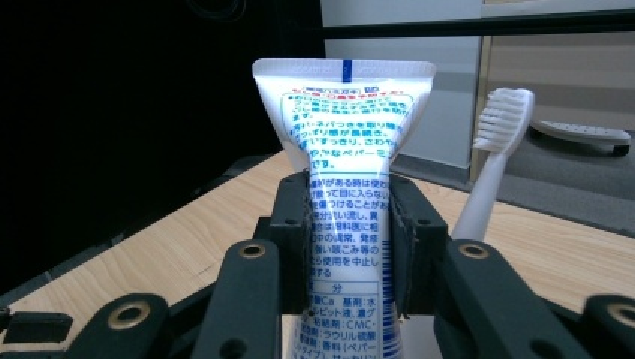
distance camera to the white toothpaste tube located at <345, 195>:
9.3 cm
